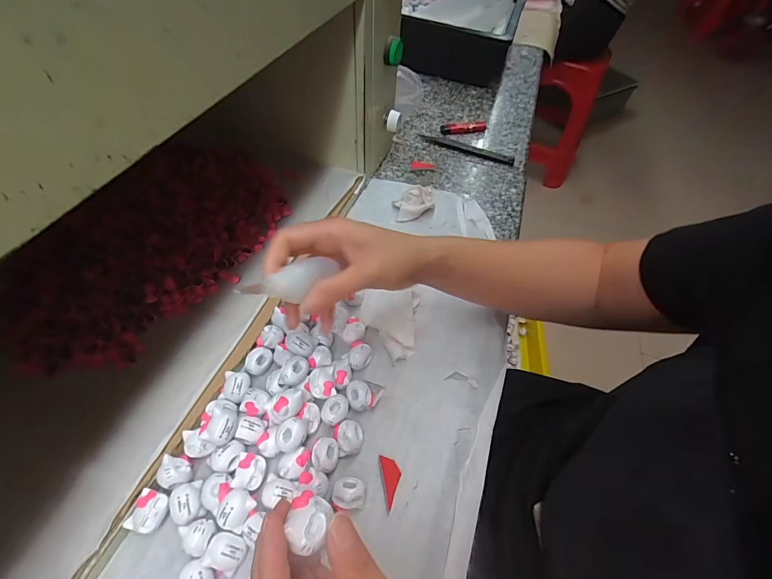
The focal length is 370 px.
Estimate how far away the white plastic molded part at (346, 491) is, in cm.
27.3
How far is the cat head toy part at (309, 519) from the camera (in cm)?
17.8
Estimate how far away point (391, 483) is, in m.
0.283
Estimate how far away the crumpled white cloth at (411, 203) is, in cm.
47.0
